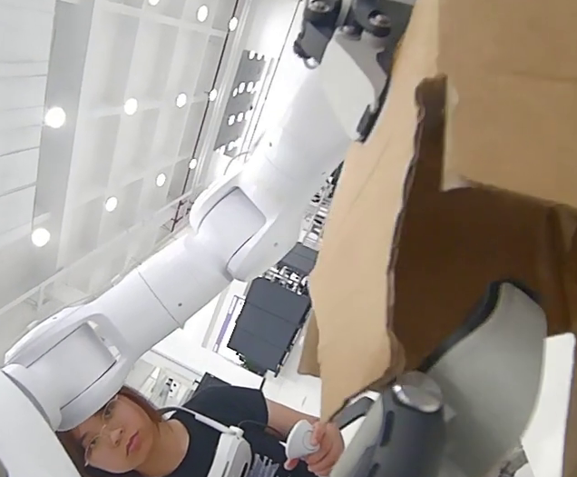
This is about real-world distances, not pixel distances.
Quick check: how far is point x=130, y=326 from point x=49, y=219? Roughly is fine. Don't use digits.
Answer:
Sixteen feet.
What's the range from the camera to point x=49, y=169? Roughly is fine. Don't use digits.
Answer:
Fifteen feet.
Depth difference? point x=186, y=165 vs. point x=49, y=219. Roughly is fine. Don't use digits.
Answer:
Seven feet.
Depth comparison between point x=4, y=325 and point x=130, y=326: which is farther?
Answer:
Point x=4, y=325.
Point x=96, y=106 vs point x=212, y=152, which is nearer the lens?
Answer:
Point x=96, y=106.
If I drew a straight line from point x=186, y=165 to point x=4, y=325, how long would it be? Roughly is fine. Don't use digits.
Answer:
Twelve feet.
